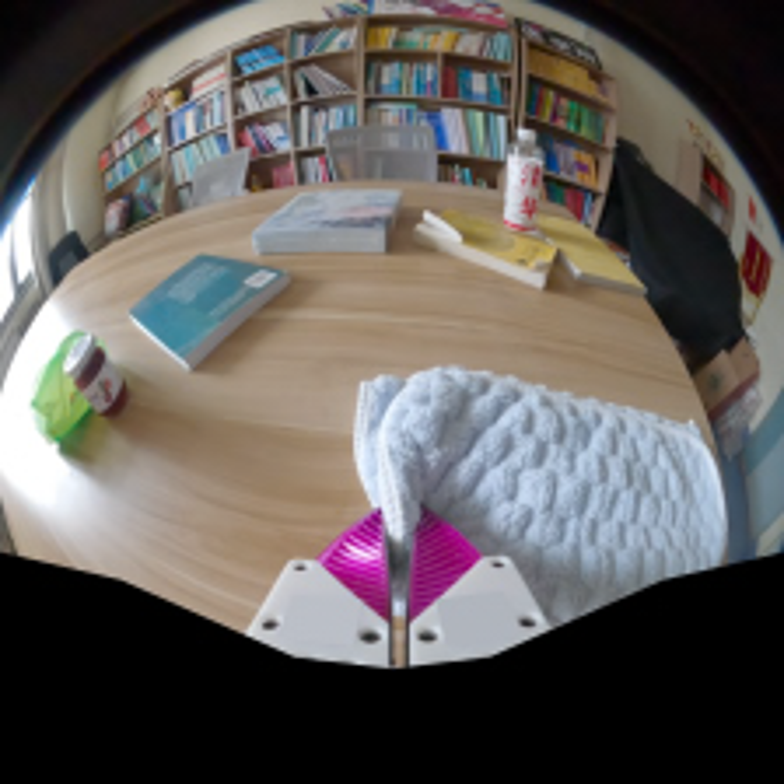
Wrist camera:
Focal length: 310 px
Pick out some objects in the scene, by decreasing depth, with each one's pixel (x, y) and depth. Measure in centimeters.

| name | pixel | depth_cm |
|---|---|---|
| wooden bookshelf | [488, 169] | 136.2 |
| grey chair | [215, 180] | 129.7 |
| grey chair | [358, 152] | 92.1 |
| yellow book | [586, 257] | 41.9 |
| thick grey book | [358, 218] | 40.6 |
| yellow book | [488, 243] | 40.0 |
| plastic bottle | [526, 162] | 34.3 |
| teal book | [208, 299] | 33.0 |

